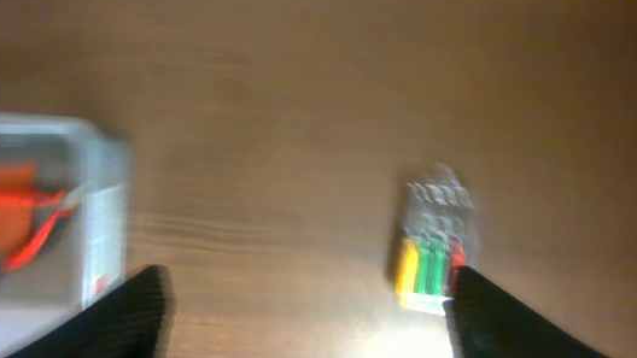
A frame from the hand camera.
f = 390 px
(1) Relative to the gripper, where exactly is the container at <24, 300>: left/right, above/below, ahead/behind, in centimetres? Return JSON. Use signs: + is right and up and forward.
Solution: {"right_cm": -26.6, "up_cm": -21.5, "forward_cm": 19.5}
